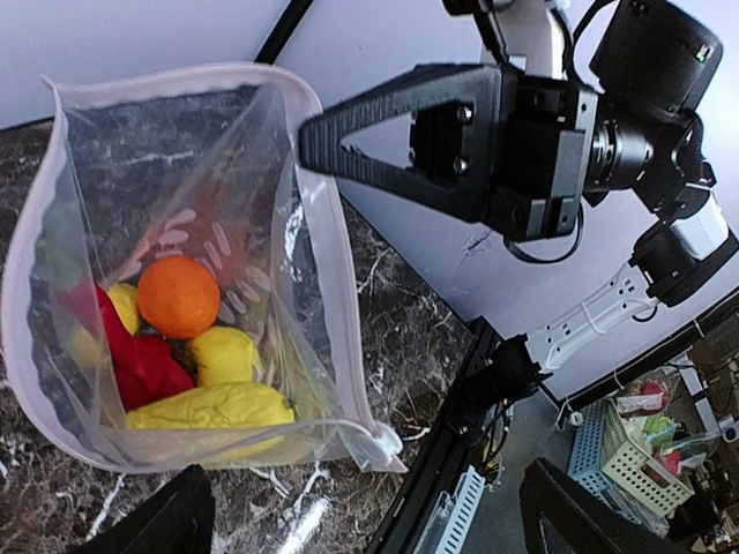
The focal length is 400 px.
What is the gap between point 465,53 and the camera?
60.6 cm

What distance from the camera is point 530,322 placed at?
763mm

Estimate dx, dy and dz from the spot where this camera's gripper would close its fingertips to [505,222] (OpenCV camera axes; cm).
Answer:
(5.6, -7.7, 5.9)

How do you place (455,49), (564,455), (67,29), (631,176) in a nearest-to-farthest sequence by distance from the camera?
(631,176) < (67,29) < (455,49) < (564,455)

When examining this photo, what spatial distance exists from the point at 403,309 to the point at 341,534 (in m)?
0.38

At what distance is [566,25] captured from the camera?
0.419 ft

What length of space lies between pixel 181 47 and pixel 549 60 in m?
0.67

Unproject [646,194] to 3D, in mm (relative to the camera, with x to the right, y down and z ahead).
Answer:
(179, -53, 200)

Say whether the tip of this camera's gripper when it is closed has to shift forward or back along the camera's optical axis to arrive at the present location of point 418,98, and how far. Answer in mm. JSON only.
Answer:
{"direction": "forward", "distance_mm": 43}

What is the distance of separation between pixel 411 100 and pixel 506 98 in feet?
0.13

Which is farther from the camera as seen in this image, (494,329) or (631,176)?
(494,329)

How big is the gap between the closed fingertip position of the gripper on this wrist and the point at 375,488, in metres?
0.38

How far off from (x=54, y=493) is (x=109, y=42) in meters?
0.59

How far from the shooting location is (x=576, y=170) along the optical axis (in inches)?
5.19

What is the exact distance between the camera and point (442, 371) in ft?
2.03

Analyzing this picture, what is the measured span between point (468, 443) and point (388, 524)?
0.20 m

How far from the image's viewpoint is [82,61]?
1.395ft

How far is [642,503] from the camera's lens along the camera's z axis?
52.2 cm

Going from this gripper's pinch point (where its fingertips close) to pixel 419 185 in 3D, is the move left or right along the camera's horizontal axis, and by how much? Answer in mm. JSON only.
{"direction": "right", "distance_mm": 21}

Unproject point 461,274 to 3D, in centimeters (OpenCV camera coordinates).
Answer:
(20.7, -1.0, 79.2)

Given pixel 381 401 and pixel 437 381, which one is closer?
pixel 381 401

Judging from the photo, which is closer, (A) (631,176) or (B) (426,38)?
(A) (631,176)

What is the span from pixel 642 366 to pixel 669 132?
0.67m

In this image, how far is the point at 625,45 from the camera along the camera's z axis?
0.14m

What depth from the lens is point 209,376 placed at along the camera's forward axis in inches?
12.35

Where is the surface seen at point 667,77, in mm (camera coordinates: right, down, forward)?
(149, -97, 133)

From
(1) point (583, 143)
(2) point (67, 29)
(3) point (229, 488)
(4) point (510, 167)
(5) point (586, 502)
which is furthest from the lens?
(2) point (67, 29)
